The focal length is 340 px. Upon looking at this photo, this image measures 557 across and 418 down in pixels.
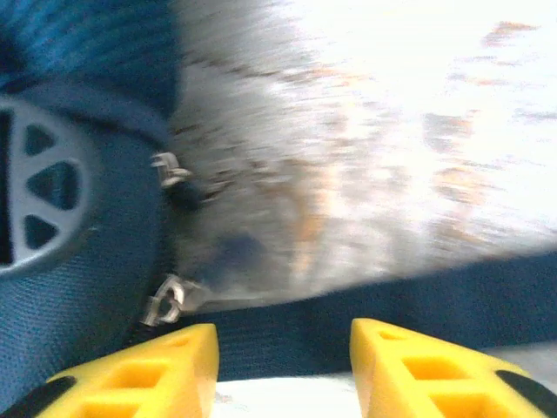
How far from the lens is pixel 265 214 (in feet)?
0.404

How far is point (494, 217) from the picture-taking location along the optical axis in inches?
3.79

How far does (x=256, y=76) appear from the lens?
12.9 centimetres

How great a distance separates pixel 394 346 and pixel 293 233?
0.174 feet

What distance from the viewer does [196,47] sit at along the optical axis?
0.459 feet

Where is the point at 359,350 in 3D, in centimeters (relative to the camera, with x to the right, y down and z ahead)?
(2.1, 3.8, 9.2)

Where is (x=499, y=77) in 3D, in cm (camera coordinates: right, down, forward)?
(6.5, -3.9, 9.9)

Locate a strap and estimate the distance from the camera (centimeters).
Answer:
(392, 300), 10.4 centimeters

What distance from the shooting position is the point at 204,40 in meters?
0.139

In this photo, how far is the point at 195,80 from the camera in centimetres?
13.9

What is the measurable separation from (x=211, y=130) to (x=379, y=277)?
0.083 m

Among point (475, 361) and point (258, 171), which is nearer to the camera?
point (475, 361)

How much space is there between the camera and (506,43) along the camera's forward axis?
3.89 inches

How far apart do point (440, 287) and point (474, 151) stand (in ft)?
0.137

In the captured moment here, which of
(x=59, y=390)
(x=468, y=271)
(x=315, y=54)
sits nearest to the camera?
(x=59, y=390)

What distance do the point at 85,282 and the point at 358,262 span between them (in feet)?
0.251

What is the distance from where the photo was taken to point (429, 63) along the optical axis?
4.19 inches

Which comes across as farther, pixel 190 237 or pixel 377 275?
pixel 190 237

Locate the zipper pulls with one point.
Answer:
(165, 300)
